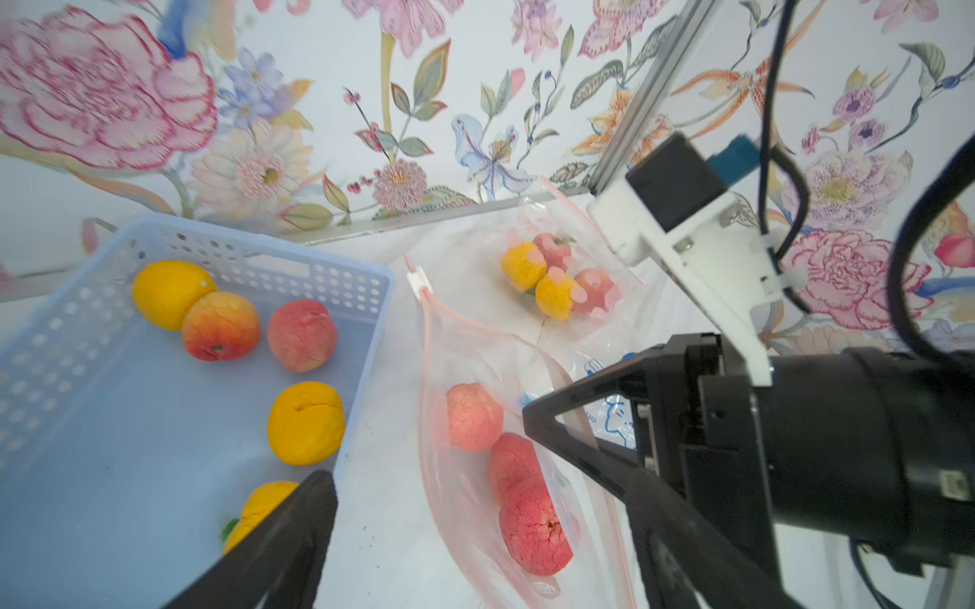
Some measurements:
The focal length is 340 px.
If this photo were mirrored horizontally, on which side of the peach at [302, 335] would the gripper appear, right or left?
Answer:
left
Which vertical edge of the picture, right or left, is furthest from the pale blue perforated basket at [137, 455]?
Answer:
right
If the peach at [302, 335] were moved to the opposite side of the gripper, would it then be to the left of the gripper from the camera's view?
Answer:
no
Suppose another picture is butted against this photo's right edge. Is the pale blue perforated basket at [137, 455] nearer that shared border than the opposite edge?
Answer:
no
